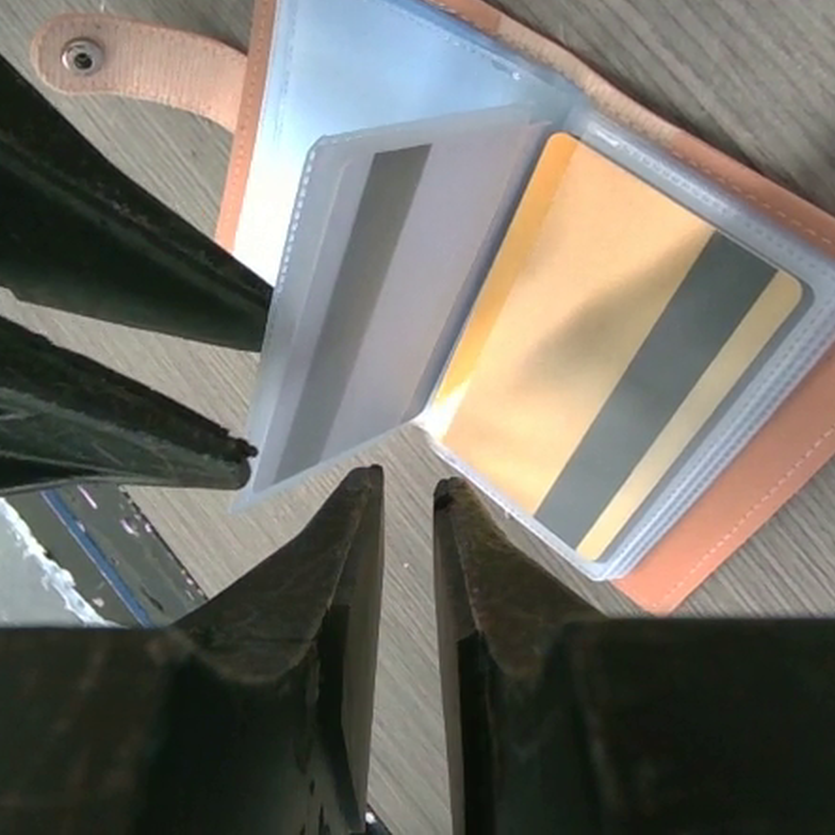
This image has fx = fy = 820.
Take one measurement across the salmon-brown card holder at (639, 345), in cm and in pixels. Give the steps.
Physical size ≈ 20.8 cm
Opposite edges: (34, 39), (785, 500)
Apparent size = √((785 − 34)² + (500 − 39)²) = 881 px
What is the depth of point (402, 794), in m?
0.32
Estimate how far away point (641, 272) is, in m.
0.15
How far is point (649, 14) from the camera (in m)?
0.14
